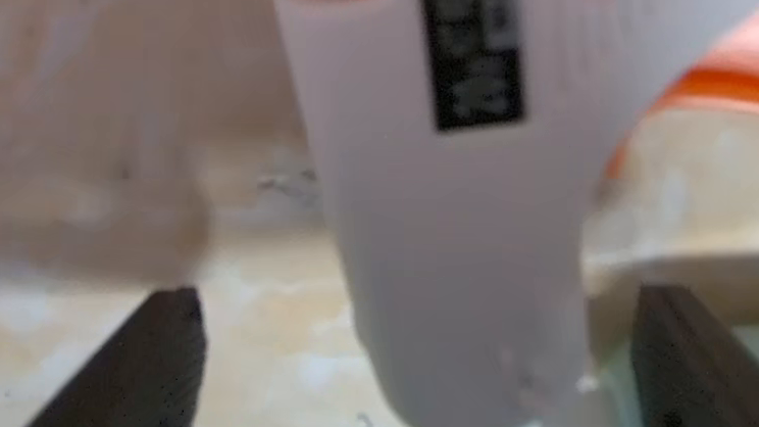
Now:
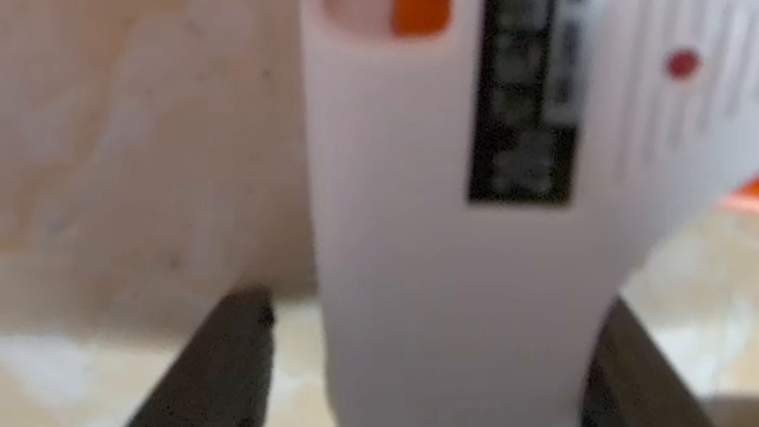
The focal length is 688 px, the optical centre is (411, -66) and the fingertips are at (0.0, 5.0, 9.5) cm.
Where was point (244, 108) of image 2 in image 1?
[175, 9]
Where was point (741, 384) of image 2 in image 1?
[680, 247]
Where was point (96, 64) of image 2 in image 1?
out of view
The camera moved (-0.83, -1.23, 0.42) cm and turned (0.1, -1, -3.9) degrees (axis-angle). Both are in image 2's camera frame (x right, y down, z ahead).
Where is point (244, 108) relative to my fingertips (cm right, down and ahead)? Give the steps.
Match in image 1: (175, 9)
Lens distortion: small
With the camera's turn undone = (175, 9) rotated by (-0.1, 1, 3.9) degrees = (184, -6)
Parallax in y = -6 − 108 = -114 px
Pixels from centre = -6 − (-66) = 60 px
Depth = (focal length × move down − pixels from centre × move ahead) ÷ parallax = (688 × (-1.23) − 60 × 0.42) ÷ (-114) = (-846.24 − 25.2) ÷ (-114) = -871.44 ÷ (-114) = 7.6 cm
Right of the camera = (x − centre x) × depth ÷ focal length = (244 − 411) × 7.6 ÷ 688 = -1.8 cm
Down from the camera = (y − centre y) × depth ÷ focal length = (108 − (-66)) × 7.6 ÷ 688 = 1.9 cm
Offset = (right, down, depth) − fingertips = (-1.8, 1.9, 7.6) − (0.0, 5.0, 9.5) = (-1.8, -3.1, -1.9) cm
Would closing now pinch that exact spot? no
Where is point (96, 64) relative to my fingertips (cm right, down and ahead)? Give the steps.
Match in image 1: out of view, so can't triangulate
Estimated depth ≈ 7.9 cm
Right of the camera = (x − centre x) × depth ÷ focal length = (96 − 411) × 7.9 ÷ 688 = -3.6 cm
Down from the camera = (y − centre y) × depth ÷ focal length = (64 − (-66)) × 7.9 ÷ 688 = 1.5 cm
Offset = (right, down, depth) − fingertips = (-3.6, 1.5, 7.9) − (0.0, 5.0, 9.5) = (-3.6, -3.5, -1.6) cm
Would closing now pinch that exact spot? no
